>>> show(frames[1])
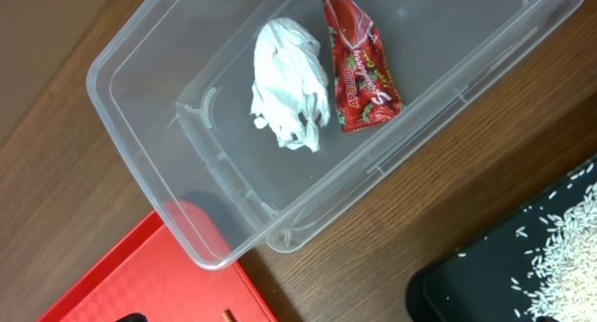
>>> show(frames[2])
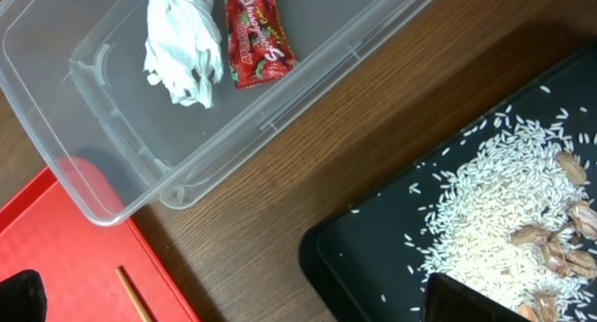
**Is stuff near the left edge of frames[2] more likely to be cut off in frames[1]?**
no

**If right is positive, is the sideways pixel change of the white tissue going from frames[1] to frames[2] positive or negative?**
negative

